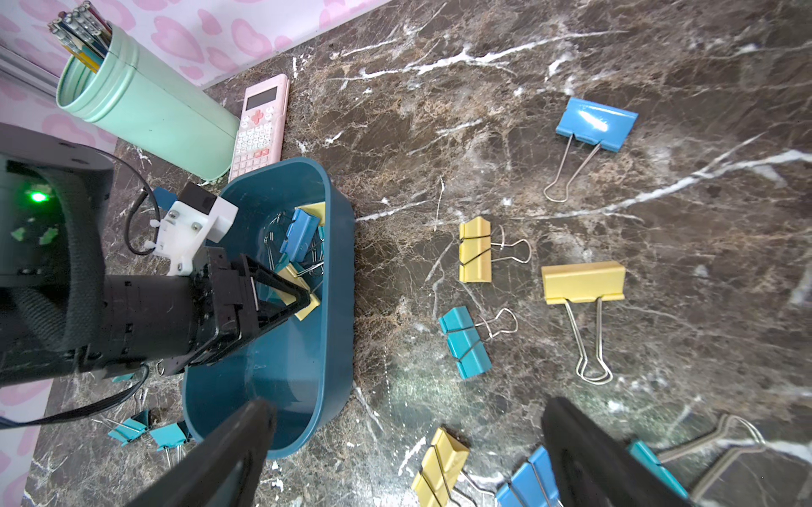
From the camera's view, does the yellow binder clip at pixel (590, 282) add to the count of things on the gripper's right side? yes
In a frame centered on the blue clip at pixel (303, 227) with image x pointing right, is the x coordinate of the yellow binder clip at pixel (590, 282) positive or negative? positive
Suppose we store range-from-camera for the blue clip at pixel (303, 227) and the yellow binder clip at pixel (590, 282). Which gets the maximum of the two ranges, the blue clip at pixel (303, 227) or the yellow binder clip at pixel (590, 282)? the blue clip
